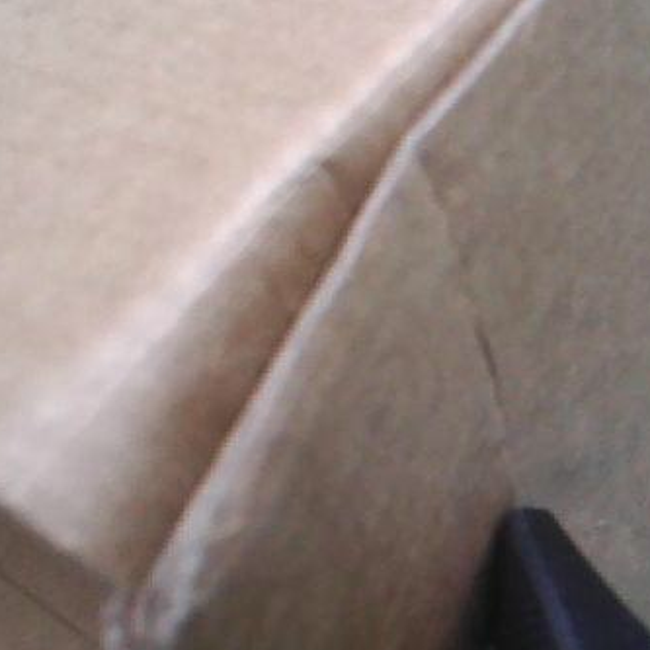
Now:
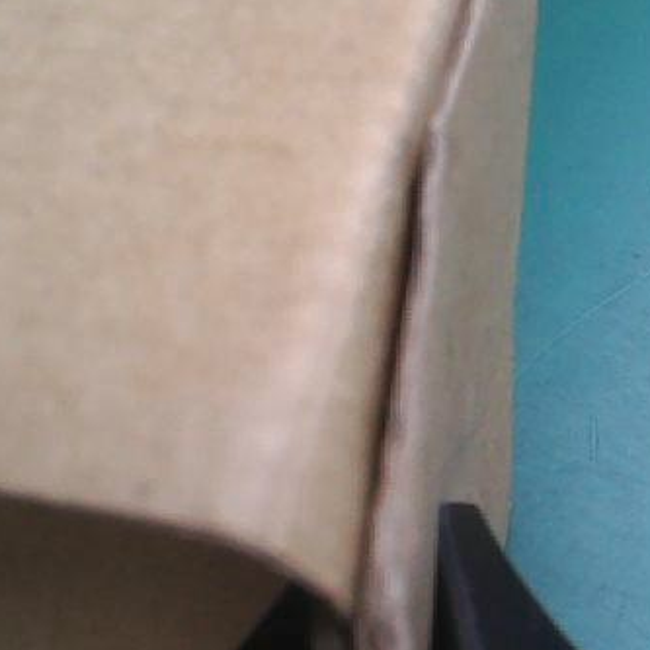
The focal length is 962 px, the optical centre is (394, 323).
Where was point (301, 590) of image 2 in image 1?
on the gripper
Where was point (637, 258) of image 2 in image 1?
out of view
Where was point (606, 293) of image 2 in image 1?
out of view
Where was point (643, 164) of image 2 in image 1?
out of view
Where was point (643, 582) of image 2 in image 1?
out of view
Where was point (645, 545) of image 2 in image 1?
out of view
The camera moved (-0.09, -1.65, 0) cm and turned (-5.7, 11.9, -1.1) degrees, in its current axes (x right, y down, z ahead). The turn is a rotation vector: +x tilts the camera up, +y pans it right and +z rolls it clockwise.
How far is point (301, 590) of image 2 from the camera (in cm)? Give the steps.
Same point in image 1: it moves with the camera, so can't triangulate
Estimated depth ≈ 9.3 cm
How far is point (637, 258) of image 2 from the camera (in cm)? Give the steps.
Same point in image 1: out of view, so can't triangulate
Estimated depth ≈ 26.3 cm
